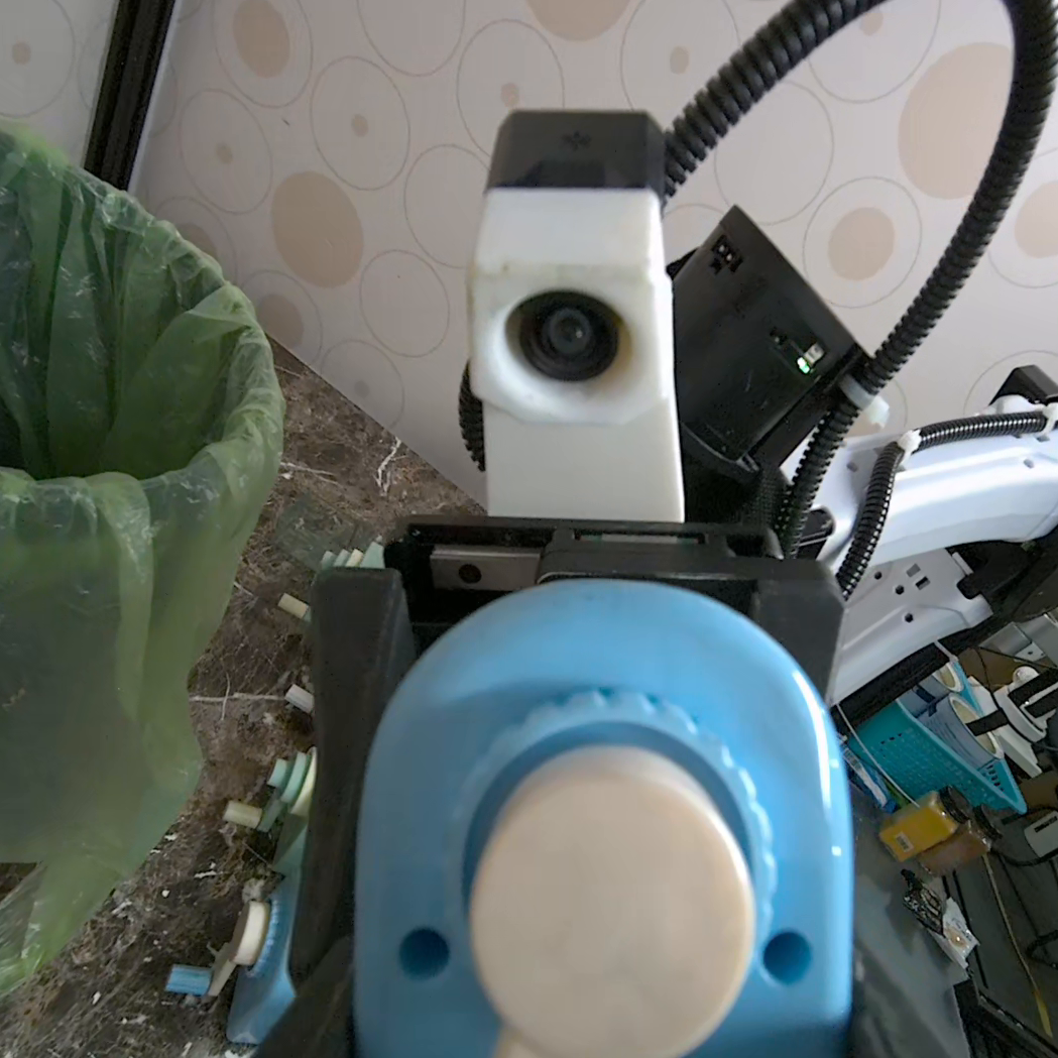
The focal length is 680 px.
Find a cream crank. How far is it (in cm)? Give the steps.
Pixel: (613, 923)
Edge pixels: (476, 964), (744, 981)
Size in the image = sqrt((744 - 476)^2 + (981 - 964)^2) = 269 px
Real size ≈ 2.4 cm
Distance = focal length * real size / size in the image = 680 * 2.4 / 269 = 6.1 cm
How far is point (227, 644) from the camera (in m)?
0.470
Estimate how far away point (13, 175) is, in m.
0.275
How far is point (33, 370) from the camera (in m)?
0.319
